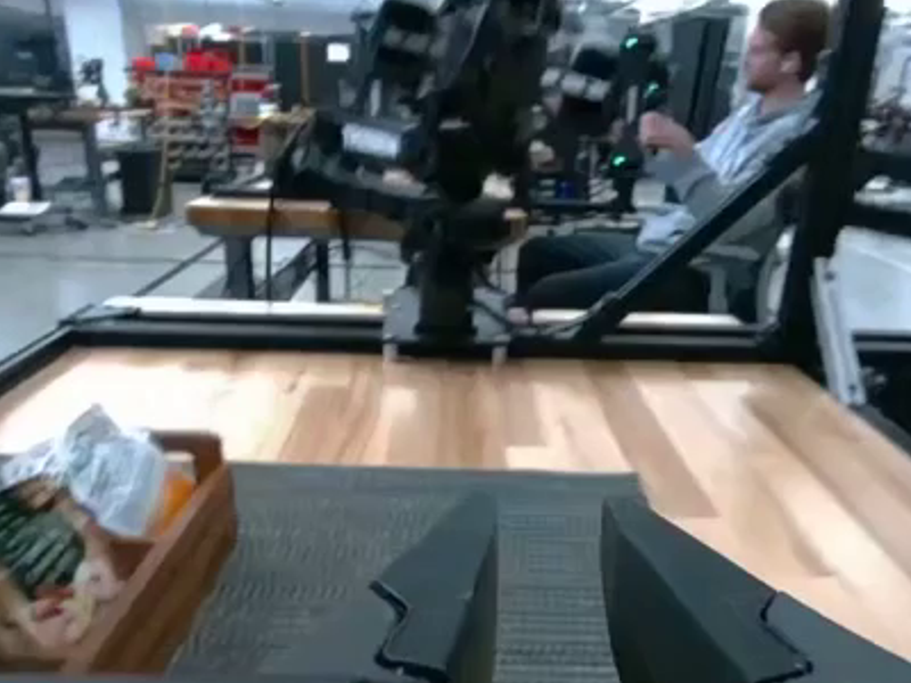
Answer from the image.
left or right of the gripper, the wooden tray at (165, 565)?
Confirmed: left.
How far is the wooden tray from where the picture was taken, in inches? Round it.
13 inches.
How much do I need to move up or down, in my own frame, to center the gripper on the wooden tray, in inches? Round it.
About 5 inches down.
